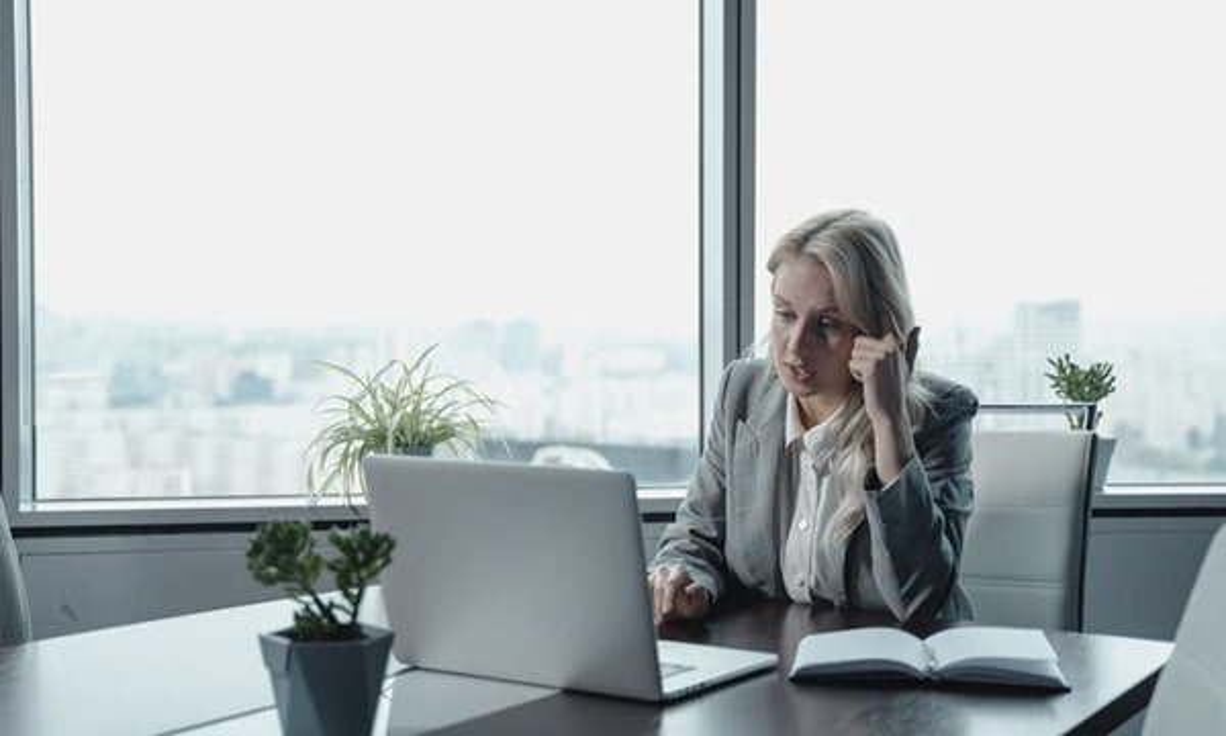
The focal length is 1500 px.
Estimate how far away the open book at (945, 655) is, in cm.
163.9
